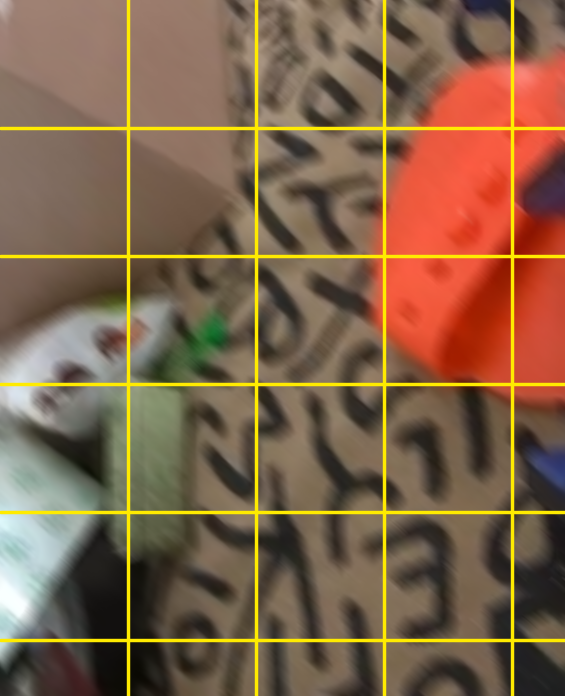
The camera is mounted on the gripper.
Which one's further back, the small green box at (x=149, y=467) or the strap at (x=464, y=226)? The small green box.
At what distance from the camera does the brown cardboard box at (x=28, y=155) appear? Approx. 256 millimetres.
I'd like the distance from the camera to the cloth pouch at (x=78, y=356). Approx. 276 millimetres.
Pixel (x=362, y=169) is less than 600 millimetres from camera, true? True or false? True.
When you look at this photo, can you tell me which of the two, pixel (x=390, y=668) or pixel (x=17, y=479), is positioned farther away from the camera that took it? Pixel (x=17, y=479).
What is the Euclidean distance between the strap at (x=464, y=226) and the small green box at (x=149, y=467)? Approx. 137 millimetres.
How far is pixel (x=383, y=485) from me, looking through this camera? Approx. 201 millimetres.
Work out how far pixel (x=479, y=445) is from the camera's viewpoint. Approx. 183 millimetres.
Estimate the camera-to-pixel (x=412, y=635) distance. Approx. 177 millimetres.
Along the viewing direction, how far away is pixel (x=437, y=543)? Approx. 182 millimetres.
